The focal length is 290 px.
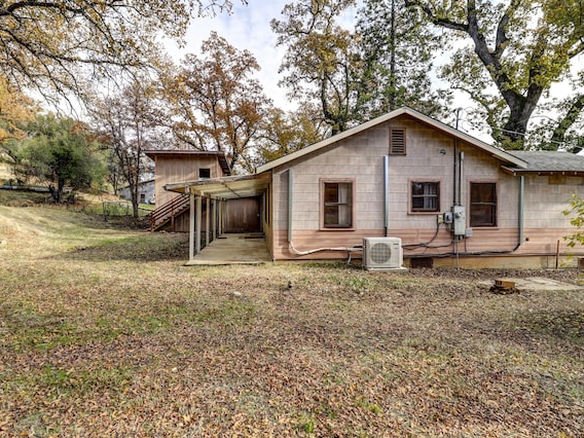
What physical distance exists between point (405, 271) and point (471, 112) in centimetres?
1524

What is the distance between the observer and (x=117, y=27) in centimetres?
603

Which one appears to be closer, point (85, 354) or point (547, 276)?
point (85, 354)

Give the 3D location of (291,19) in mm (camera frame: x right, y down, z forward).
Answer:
(-67, -12673, 18215)

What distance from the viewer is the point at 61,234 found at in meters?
13.0

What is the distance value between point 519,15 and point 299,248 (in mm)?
17285

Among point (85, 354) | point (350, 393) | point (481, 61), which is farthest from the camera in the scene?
point (481, 61)

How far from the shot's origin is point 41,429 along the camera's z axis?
2.12 metres

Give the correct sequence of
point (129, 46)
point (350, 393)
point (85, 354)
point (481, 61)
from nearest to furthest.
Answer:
point (350, 393) < point (85, 354) < point (129, 46) < point (481, 61)

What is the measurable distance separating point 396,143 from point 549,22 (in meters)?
11.6

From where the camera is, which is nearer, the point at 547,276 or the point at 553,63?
the point at 547,276

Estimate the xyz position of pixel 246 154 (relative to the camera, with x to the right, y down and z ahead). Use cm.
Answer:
(-389, -539, 2401)

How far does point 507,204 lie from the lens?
29.2 feet

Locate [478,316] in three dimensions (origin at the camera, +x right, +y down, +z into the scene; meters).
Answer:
(3.03, 1.58, 4.78)

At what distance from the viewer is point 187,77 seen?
2165cm

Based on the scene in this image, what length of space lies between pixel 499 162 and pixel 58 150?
80.2ft

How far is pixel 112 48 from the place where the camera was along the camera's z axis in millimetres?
6018

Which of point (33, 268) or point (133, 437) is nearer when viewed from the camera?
point (133, 437)

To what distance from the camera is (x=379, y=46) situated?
18848 millimetres

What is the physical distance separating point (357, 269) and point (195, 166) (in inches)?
504

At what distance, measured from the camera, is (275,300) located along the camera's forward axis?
5343 mm

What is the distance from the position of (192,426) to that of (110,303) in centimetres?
359

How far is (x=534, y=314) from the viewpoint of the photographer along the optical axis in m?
4.88
